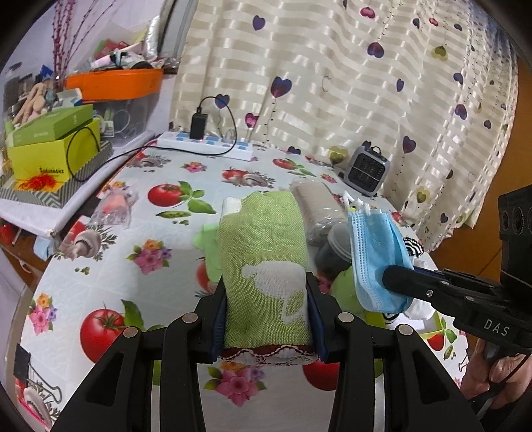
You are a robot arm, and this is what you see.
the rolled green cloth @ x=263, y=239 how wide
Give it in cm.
Around 4.2 cm across.

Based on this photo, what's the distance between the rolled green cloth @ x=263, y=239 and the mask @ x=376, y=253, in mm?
I'd say 85 mm.

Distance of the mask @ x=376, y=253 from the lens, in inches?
Around 5.2 in.

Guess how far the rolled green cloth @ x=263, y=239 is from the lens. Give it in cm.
Close to 11.1 cm.

